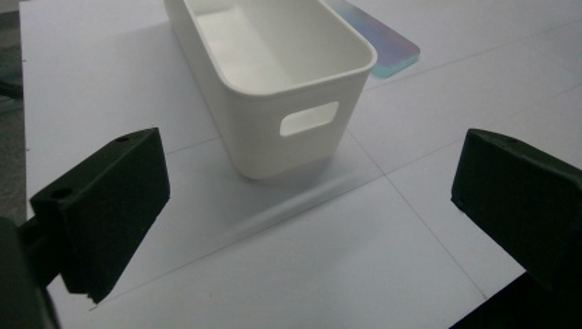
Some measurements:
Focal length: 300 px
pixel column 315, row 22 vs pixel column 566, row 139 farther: pixel column 566, row 139
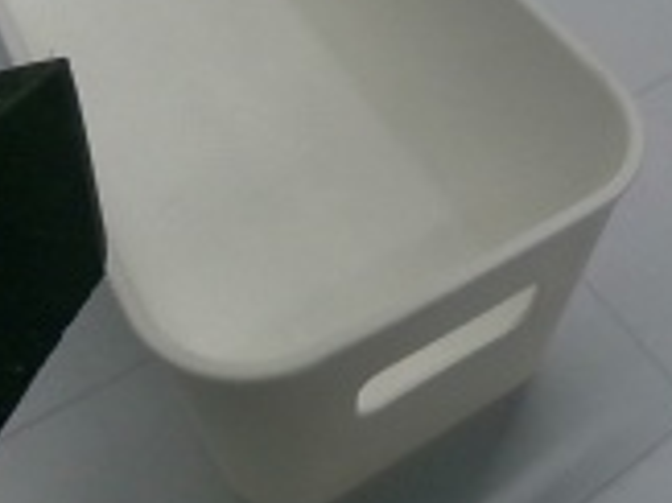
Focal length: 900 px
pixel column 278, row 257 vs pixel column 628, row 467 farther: pixel column 278, row 257
